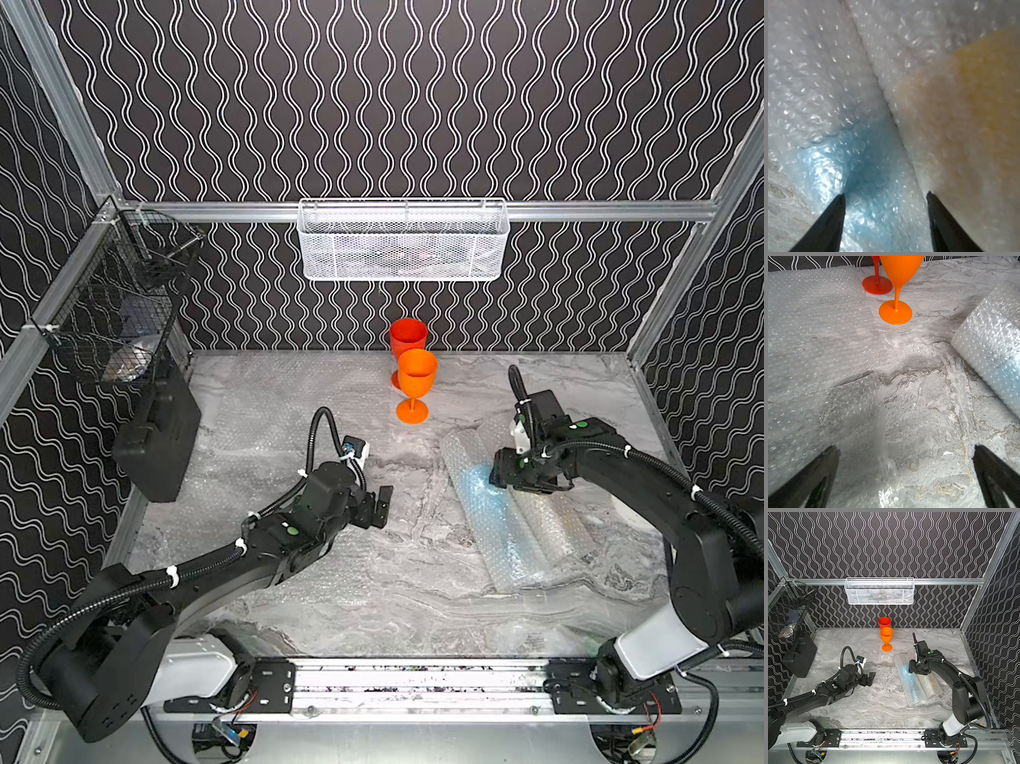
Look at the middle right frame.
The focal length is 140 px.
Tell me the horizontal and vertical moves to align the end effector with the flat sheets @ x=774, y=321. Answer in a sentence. Centering the claw on the flat sheets @ x=774, y=321 means moving it 24.9 centimetres to the left and 5.6 centimetres up.
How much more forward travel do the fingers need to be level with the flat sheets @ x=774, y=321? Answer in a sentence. In the gripper's forward direction, the gap from the tips to the flat sheets @ x=774, y=321 measures 21.5 centimetres.
